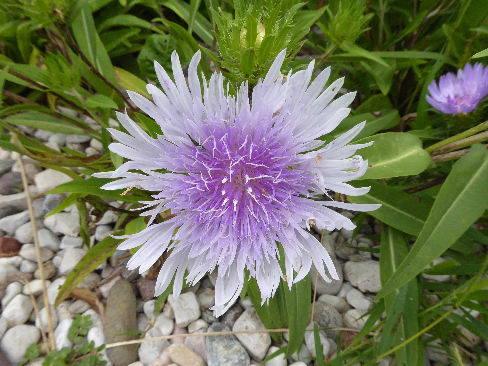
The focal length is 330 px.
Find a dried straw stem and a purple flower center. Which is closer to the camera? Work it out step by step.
Dried straw stem: at (220, 333), depth ≈ 11.5 cm
Purple flower center: at (241, 178), depth ≈ 8.8 cm
Compare the depths: 8.8 < 11.5
Closer: purple flower center
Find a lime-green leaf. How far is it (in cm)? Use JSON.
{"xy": [393, 207], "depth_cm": 10.6}
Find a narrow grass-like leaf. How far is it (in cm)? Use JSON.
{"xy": [94, 190], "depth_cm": 10.2}
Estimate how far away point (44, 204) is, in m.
0.140
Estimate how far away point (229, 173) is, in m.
0.086
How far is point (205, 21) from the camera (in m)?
0.137
